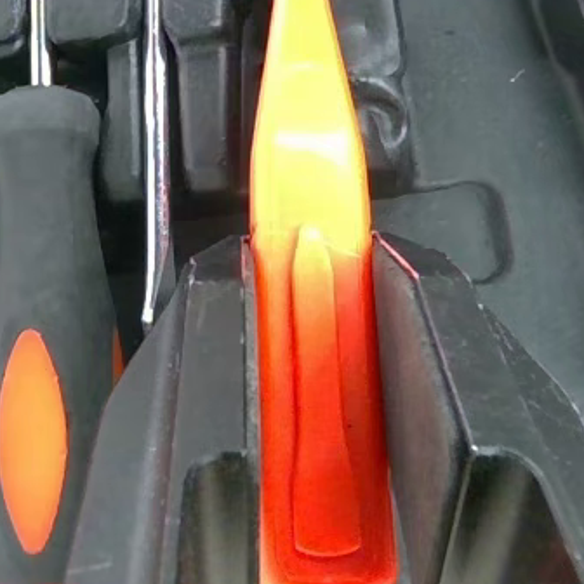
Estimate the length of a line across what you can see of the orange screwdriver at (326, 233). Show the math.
Actual span ~ 1.6 cm
Edges: (250, 236), (370, 232)
Apparent span = sqrt((370 - 250)**2 + (236 - 232)**2) = 120 px
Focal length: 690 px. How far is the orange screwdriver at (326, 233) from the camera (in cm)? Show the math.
Distance from the camera = focal length * actual span / apparent span = 690 * 1.6 / 120 = 9.2 cm
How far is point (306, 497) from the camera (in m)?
0.081
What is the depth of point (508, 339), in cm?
7.0
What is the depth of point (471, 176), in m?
0.128
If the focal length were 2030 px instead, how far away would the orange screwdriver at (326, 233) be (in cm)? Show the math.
Distance from the camera = focal length * actual span / apparent span = 2030 * 1.6 / 120 = 27.1 cm
